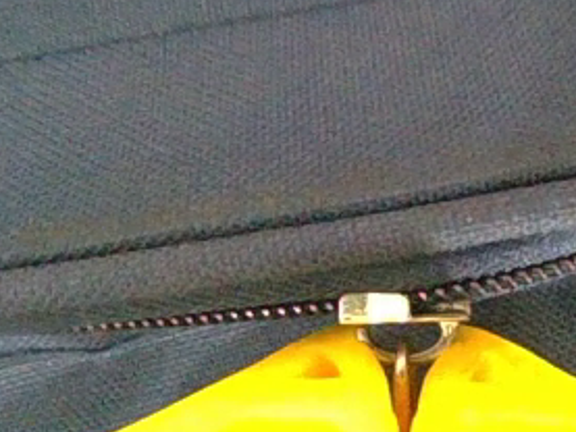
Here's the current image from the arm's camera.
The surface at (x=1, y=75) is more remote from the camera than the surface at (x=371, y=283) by 24 millimetres.
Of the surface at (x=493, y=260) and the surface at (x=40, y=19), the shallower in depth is the surface at (x=493, y=260).
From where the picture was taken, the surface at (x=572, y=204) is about 80 millimetres away.
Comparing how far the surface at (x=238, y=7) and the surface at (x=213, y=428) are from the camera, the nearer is the surface at (x=213, y=428).
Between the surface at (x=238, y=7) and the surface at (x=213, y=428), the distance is 54 millimetres.
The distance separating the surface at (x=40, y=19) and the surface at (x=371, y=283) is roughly 58 millimetres.
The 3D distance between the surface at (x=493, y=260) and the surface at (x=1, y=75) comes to 67 millimetres.
